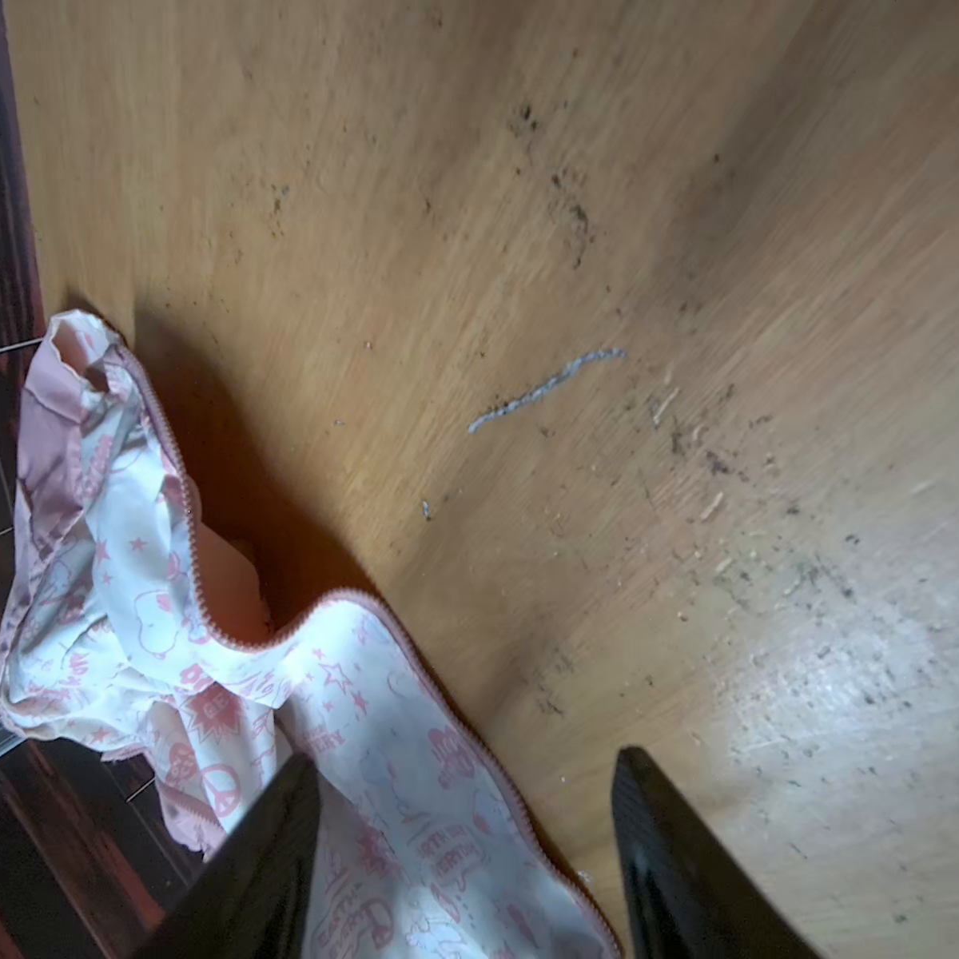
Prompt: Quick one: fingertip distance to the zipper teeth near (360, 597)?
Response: The gap is 18.6cm.

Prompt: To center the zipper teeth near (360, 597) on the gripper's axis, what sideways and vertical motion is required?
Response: You'd move 4.7cm left and 8.8cm down.

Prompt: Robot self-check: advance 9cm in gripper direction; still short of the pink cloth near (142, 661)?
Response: yes

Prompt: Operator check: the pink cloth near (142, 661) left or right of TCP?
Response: From what I can see, left.

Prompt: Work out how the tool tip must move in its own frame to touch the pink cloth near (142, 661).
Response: Move the gripper 16.3cm left, 12.0cm down and 14.9cm forward.

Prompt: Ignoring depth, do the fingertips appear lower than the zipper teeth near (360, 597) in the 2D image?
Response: Yes.

